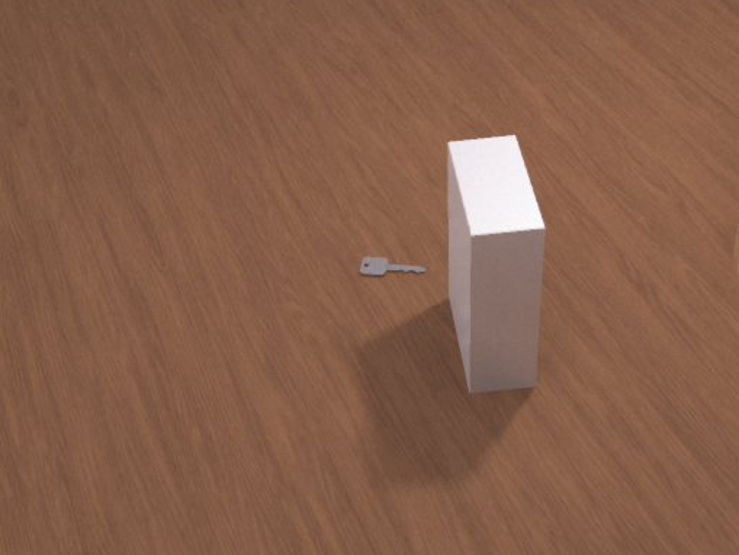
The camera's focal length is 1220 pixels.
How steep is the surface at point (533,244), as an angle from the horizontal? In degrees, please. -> 90
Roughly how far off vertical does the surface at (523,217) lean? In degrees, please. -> 90
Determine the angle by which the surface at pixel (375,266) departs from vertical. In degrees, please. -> 89
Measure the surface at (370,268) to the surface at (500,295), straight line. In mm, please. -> 195
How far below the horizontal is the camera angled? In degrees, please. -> 40
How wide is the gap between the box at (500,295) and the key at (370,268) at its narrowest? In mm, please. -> 36
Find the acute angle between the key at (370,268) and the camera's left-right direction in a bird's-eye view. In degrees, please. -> 10
